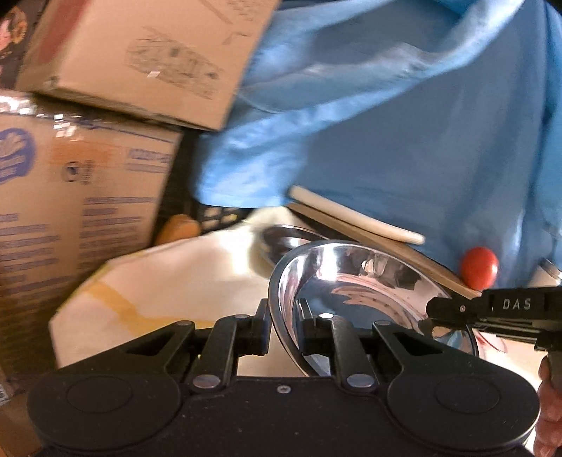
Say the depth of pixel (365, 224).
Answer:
Approx. 38.5 cm
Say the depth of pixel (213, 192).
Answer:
Approx. 29.2 cm
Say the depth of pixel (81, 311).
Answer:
Approx. 13.7 cm
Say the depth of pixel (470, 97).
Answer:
Approx. 30.7 cm
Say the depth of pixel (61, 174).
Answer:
Approx. 13.3 cm
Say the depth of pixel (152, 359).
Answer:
Approx. 6.4 cm
